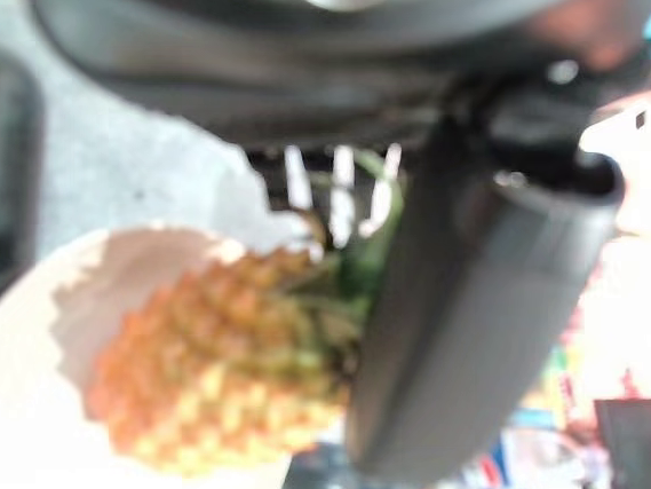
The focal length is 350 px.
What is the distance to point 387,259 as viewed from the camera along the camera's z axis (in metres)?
0.07

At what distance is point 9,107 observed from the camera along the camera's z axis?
6.96 inches

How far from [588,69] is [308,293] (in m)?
0.09

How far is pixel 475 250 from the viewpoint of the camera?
52 mm

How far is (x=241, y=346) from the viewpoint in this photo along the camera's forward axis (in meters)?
0.12

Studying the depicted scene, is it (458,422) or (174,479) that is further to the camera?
(174,479)

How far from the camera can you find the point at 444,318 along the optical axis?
0.192 feet

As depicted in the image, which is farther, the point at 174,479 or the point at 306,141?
the point at 174,479

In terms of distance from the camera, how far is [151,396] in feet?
0.42

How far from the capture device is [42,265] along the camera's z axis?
0.476 ft

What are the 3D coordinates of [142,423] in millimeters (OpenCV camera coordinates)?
(-68, 66, 131)

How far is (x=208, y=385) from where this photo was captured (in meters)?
0.12

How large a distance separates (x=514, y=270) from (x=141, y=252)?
0.17 metres

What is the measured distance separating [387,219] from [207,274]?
76mm

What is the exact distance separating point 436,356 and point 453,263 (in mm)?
19

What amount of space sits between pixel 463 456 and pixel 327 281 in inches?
2.37

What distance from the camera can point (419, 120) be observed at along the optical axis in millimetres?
66

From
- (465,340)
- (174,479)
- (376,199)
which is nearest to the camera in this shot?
(465,340)

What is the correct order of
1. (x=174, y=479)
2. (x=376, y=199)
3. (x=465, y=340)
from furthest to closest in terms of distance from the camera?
(x=174, y=479), (x=376, y=199), (x=465, y=340)

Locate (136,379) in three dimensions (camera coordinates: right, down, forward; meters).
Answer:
(-0.072, 0.052, 0.136)

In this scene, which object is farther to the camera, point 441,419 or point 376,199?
point 376,199

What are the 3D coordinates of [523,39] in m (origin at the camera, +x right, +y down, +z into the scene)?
(0.028, -0.029, 0.048)

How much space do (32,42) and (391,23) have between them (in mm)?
227
